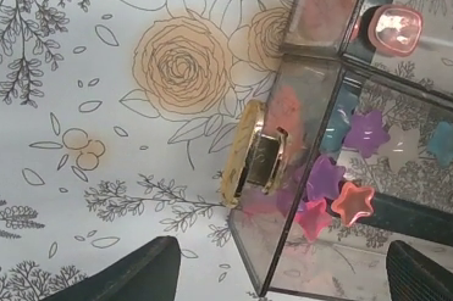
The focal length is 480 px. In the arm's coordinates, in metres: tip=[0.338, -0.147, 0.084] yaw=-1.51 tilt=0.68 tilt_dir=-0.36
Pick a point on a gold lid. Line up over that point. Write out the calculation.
Gold lid: pixel (257, 157)
Spot straight below the gripper: (271, 240)
Offset right in the picture ~ 0.001 m
Offset up in the picture ~ 0.023 m
Picture right, in the arm's axes = (cos(yaw), sin(yaw)) = (cos(-1.51), sin(-1.51)) = (0.061, -0.998)
Picture up, in the arm's axes = (-sin(yaw), cos(yaw)) = (0.998, 0.061)
Move = offset right * picture right + offset up * picture up = 0.001 * (0.061, -0.998) + 0.023 * (0.998, 0.061) = (0.023, 0.000) m
Target = tip + move = (0.338, -0.147) + (0.023, 0.000) = (0.361, -0.147) m
Length of the move = sqrt(0.023**2 + 0.000**2) = 0.023 m
Already lined up (within 0.02 m)? 0.023 >= 0.02, so no
